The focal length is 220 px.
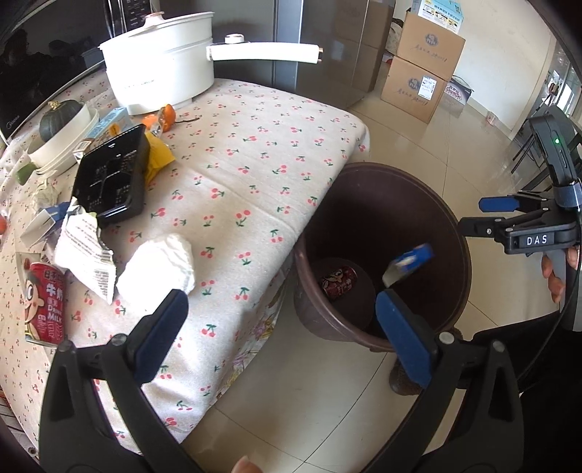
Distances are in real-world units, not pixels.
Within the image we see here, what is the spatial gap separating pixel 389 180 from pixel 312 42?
37.9 centimetres

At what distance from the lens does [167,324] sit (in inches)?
3.19

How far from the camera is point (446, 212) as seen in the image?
0.273 m

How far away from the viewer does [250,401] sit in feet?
1.175

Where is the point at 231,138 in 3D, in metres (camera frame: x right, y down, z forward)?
(-0.066, -0.120, 0.277)

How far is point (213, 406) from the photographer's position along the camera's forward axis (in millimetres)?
344

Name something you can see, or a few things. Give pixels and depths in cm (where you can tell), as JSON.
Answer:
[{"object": "white pot", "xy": [159, 54], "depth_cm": 23.4}, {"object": "red milk can", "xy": [45, 303]}, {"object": "torn wrapper", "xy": [82, 247]}, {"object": "squash", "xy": [60, 116]}, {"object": "black tray", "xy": [110, 178], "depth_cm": 18.9}, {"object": "white tissue", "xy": [156, 263], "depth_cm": 13.9}]

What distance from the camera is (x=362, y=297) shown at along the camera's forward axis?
48.3 cm

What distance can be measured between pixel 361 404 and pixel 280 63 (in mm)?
809

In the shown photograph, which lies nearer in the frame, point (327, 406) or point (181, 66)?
point (181, 66)

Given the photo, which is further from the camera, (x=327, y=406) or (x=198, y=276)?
(x=327, y=406)

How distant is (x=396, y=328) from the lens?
0.081 metres

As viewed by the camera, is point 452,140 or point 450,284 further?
point 452,140

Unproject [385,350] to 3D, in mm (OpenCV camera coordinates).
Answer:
(107, 125, 186)

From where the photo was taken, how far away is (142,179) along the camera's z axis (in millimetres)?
198

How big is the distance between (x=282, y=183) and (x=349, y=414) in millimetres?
491

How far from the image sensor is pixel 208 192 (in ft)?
0.726

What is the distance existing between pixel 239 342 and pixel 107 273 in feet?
0.463
